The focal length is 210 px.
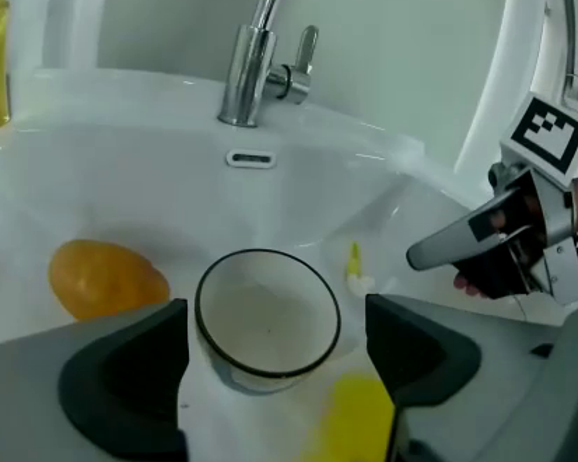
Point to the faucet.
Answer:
(249, 69)

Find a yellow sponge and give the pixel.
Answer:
(347, 440)

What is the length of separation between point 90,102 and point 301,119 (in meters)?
0.271

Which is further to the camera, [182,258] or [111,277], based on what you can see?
[182,258]

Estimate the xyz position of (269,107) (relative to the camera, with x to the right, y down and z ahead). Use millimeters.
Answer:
(-24, -160, 244)

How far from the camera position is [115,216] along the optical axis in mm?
146

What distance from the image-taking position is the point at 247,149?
0.192 m

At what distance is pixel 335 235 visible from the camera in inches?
12.11

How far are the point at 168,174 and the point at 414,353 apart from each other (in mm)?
200

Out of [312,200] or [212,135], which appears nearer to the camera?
[212,135]

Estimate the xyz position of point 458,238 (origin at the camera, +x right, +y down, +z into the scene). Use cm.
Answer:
(13.5, 1.0, 14.6)

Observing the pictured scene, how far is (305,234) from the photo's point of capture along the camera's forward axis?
275 millimetres

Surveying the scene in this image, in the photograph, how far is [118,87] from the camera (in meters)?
0.159

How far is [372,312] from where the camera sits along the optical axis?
0.103m

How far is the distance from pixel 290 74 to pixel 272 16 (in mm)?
70

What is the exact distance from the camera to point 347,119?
347 mm

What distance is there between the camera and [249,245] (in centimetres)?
23.5

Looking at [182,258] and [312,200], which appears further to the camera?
[312,200]

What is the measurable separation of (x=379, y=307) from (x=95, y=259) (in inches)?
6.48
